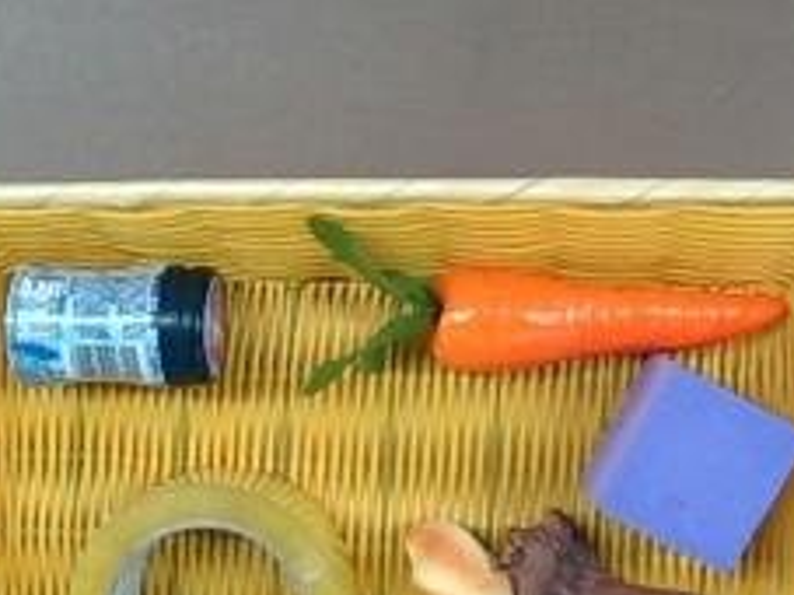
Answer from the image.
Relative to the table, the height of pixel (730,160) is 0.0 cm.
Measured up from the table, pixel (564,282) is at 2.3 cm.
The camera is 56.9 cm above the table.
